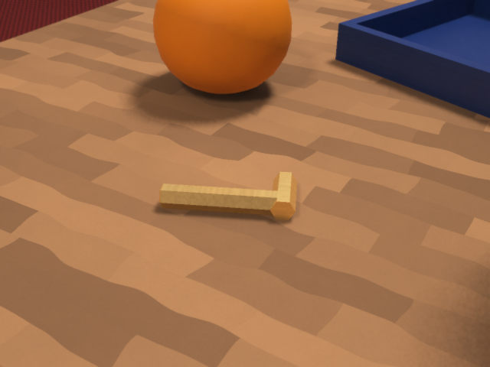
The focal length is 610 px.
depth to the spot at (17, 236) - 204 millimetres
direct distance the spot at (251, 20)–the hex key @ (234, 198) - 92 millimetres
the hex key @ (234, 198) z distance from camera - 212 millimetres
